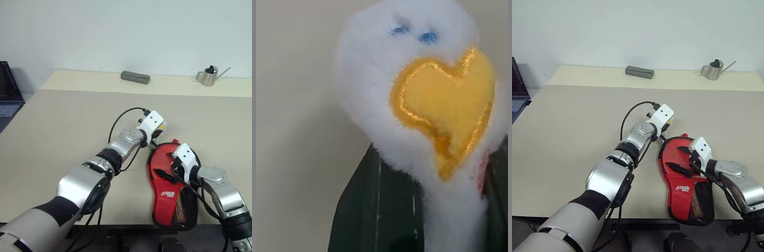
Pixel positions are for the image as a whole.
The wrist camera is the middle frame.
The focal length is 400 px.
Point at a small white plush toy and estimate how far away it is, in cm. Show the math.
Pixel: (423, 74)
Endpoints: (381, 2), (484, 235)
Apparent span = sqrt((484 - 381)^2 + (235 - 2)^2) = 255 px
True span: about 5.1 cm
Depth = focal length * true span / apparent span = 400 * 5.1 / 255 = 8.0 cm
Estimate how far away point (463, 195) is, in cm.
7.2
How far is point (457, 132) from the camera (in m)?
0.074
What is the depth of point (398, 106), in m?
0.074
